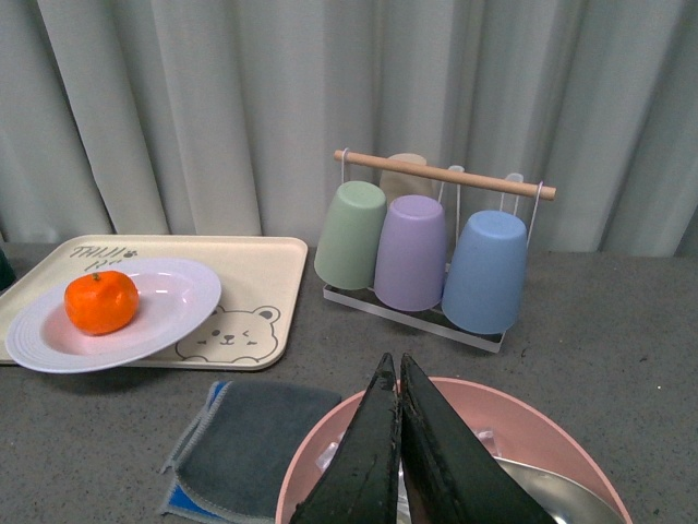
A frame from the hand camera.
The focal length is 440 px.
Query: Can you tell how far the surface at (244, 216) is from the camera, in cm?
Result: 66.9
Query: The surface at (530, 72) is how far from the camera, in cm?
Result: 54.8
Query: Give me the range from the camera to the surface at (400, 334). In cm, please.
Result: 51.7
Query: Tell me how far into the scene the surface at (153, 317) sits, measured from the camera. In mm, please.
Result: 532
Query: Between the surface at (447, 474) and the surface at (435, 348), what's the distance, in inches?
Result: 17.5
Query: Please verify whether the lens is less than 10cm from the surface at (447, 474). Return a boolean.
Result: true
